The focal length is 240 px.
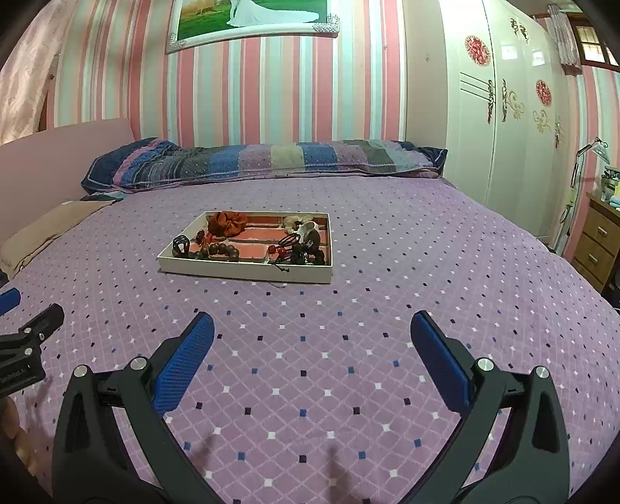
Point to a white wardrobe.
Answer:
(512, 128)

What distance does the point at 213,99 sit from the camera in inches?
57.40

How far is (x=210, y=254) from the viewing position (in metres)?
0.467

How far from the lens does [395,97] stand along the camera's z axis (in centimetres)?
150.5

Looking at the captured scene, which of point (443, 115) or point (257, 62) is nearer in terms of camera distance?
point (443, 115)

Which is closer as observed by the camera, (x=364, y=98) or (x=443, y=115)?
(x=443, y=115)

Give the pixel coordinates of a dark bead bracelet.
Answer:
[216,251]

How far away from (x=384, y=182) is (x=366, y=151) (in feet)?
0.881

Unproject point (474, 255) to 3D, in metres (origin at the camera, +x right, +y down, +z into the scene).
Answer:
(0.378, 0.019, 0.456)

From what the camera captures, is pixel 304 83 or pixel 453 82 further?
pixel 304 83

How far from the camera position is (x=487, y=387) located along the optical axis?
0.048 metres

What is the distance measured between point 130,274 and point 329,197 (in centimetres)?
66.5

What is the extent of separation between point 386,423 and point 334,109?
5.984ft

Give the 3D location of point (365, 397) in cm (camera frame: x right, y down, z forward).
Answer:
(5.8, 15.5, 20.5)

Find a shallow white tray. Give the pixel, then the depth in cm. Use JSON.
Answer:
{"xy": [240, 268], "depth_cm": 39.1}

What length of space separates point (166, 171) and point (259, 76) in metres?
0.989

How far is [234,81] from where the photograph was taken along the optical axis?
1.411 m

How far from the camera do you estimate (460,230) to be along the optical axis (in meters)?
0.574

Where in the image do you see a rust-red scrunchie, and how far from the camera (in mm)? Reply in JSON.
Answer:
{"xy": [226, 224], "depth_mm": 537}

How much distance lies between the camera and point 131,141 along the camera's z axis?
1.445 m

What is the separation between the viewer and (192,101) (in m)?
1.447
